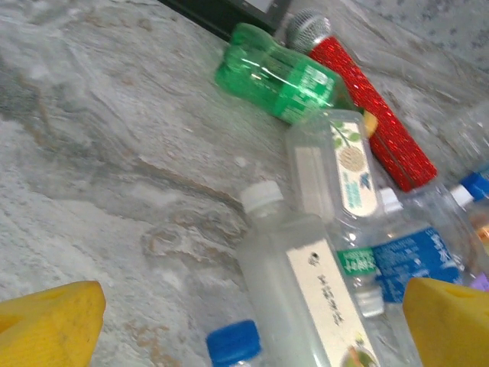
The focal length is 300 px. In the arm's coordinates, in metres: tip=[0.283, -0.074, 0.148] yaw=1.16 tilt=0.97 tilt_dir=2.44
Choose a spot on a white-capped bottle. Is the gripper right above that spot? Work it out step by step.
White-capped bottle: pixel (306, 297)
Spot straight below the gripper: (178, 316)
Error right in the image ≈ 0.065 m
Error up in the image ≈ 0.009 m
Image right, in the arm's axes = (cos(yaw), sin(yaw)) = (cos(1.16), sin(1.16)) = (0.399, 0.917)
Image up, in the arm's axes = (-sin(yaw), cos(yaw)) = (-0.917, 0.399)
Move = error right · image right + error up · image up = 0.065 · (0.399, 0.917) + 0.009 · (-0.917, 0.399) = (0.018, 0.063) m
New position = tip + move = (0.283, -0.074) + (0.018, 0.063) = (0.301, -0.011) m
Distance to move = √(0.018² + 0.063²) = 0.066 m
Lined up (within 0.02 m)? 0.066 ≥ 0.02, so no
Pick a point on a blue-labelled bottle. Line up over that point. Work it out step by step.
Blue-labelled bottle: pixel (405, 264)
Spot straight below the gripper: (178, 316)
Error right in the image ≈ 0.159 m
Error up in the image ≈ 0.036 m
Image right, in the arm's axes = (cos(yaw), sin(yaw)) = (cos(1.16), sin(1.16)) = (0.399, 0.917)
Image up, in the arm's axes = (-sin(yaw), cos(yaw)) = (-0.917, 0.399)
Move = error right · image right + error up · image up = 0.159 · (0.399, 0.917) + 0.036 · (-0.917, 0.399) = (0.030, 0.160) m
New position = tip + move = (0.283, -0.074) + (0.030, 0.160) = (0.313, 0.086) m
Distance to move = √(0.030² + 0.160²) = 0.163 m
Lined up before the move (within 0.02 m)? 0.163 ≥ 0.02, so no
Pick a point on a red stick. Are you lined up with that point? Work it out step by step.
Red stick: pixel (388, 131)
Spot straight below the gripper: (178, 316)
Error right in the image ≈ 0.192 m
Error up in the image ≈ 0.176 m
Image right, in the arm's axes = (cos(yaw), sin(yaw)) = (cos(1.16), sin(1.16)) = (0.399, 0.917)
Image up, in the arm's axes = (-sin(yaw), cos(yaw)) = (-0.917, 0.399)
Move = error right · image right + error up · image up = 0.192 · (0.399, 0.917) + 0.176 · (-0.917, 0.399) = (-0.085, 0.246) m
New position = tip + move = (0.283, -0.074) + (-0.085, 0.246) = (0.198, 0.172) m
Distance to move = √((-0.085)² + 0.246²) = 0.260 m
Lined up (within 0.02 m)? 0.260 ≥ 0.02, so no
